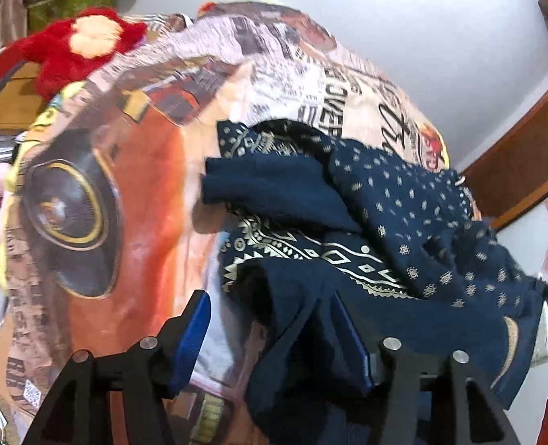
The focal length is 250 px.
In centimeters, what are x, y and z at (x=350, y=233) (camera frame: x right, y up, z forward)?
(7.5, -1.0, 23.4)

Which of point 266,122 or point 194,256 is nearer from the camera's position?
point 194,256

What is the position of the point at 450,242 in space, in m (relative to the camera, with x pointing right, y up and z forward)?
(0.182, -0.018, 0.208)

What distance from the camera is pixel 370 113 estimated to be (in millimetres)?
409

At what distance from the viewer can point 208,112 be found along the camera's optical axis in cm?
31.3

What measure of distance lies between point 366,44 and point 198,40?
4.367 ft

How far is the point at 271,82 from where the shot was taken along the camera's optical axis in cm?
39.1

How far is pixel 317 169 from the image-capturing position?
29.9 centimetres

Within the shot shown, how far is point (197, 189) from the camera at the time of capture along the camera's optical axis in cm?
26.8

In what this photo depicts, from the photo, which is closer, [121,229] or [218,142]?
[121,229]

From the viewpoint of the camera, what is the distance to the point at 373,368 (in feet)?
0.210

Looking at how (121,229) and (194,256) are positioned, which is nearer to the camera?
(121,229)

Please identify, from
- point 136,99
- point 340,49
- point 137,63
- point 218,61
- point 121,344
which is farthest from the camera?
point 340,49

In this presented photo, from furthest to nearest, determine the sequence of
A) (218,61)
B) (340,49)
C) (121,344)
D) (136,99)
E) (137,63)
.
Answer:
(340,49)
(218,61)
(137,63)
(136,99)
(121,344)

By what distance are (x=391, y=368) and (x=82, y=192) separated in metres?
0.246

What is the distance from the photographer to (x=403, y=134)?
43.1 centimetres

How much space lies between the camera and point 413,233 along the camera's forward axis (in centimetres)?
23.8

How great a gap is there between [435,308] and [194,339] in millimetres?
162

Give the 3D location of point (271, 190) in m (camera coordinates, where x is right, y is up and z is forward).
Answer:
(-0.002, 0.031, 0.234)

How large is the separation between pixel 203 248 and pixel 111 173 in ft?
0.398

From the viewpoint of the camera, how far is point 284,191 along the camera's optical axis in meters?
0.243

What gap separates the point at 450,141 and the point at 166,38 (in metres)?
2.336

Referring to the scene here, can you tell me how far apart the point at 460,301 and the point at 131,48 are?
65.3 cm
